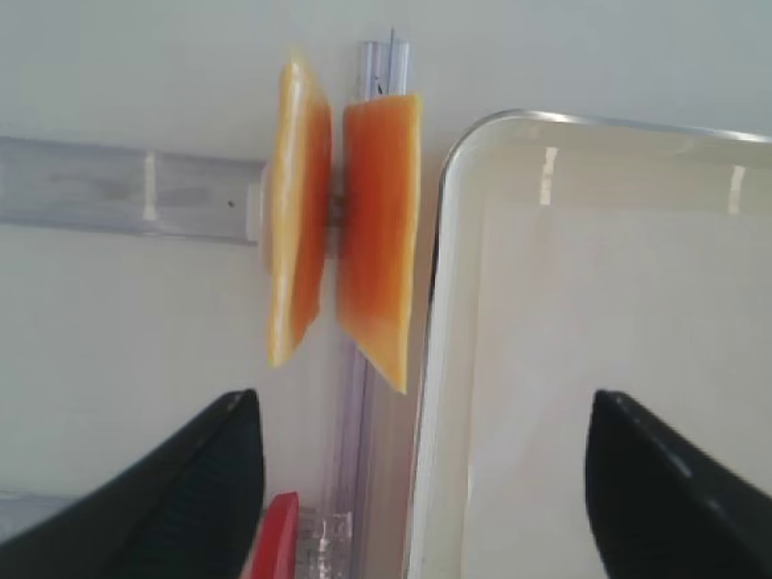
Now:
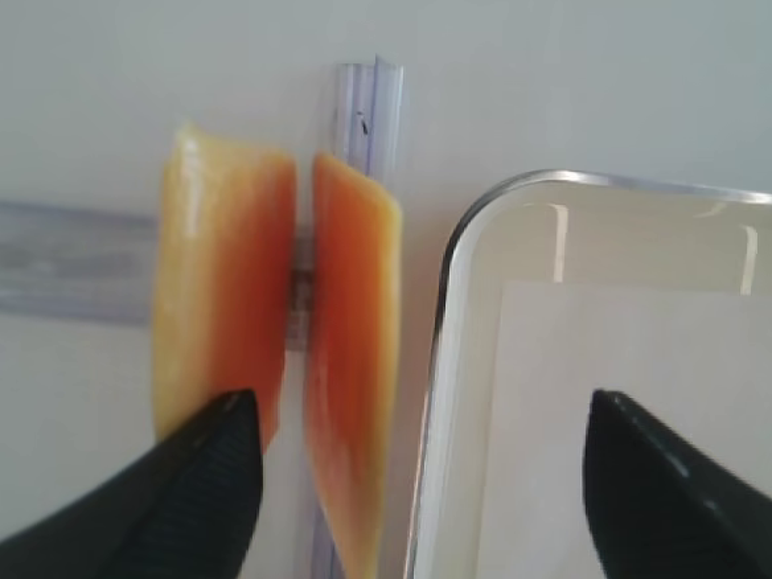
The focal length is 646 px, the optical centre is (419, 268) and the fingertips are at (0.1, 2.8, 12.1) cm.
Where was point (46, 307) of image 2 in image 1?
[137, 230]
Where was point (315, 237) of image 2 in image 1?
[345, 169]
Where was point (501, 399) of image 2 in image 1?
[489, 297]
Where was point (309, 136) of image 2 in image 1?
[340, 95]
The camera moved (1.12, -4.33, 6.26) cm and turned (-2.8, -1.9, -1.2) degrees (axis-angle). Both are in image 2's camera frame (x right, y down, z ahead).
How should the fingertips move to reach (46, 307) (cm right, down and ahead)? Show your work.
Same point in image 1: (137, 230)
Lens distortion: small
Corrected for the turn = (137, 230) rotated by (2.8, 1.9, 1.2) degrees = (162, 193)
Shift in x = 162 - 46 = 116 px
Pixels from centre = 162 - 419 = -257 px
Depth = (focal length * move right - pixels from centre * move ahead) / shift = (646 * 1.12 - (-257) * 6.26) / 116 = (723.52 - (-1608.82)) / 116 = 2332.34 / 116 = 20.1 cm
Right of the camera ≈ -11.4 cm
Down from the camera ≈ 1.2 cm
From the fingertips = (right, down, depth) - fingertips = (-11.4, 1.2, 20.1) - (0.1, 2.8, 12.1) = (-11.5, -1.6, 8.0) cm
If I closed now, would that point be between the fingertips? no
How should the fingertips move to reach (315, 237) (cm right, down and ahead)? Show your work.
Same point in image 1: (345, 169)
Lens distortion: small
Corrected for the turn = (345, 169) rotated by (2.8, 1.9, 1.2) degrees = (369, 135)
Shift in y = 135 - 237 = -102 px
Pixels from centre = 135 - 268 = -133 px
Depth = (focal length * move down - pixels from centre * move ahead) / shift = (646 * (-4.33) - (-133) * 6.26) / (-102) = (-2797.18 - (-832.58)) / (-102) = -1964.6 / (-102) = 19.3 cm
Right of the camera = (x - centre x) * depth / focal length = (315 - 419) * 19.3 / 646 = -3.1 cm
Down from the camera = (y - centre y) * depth / focal length = (237 - 268) * 19.3 / 646 = -0.9 cm
From the fingertips = (right, down, depth) - fingertips = (-3.1, -0.9, 19.3) - (0.1, 2.8, 12.1) = (-3.2, -3.7, 7.2) cm
If I closed now, would that point be between the fingertips? no
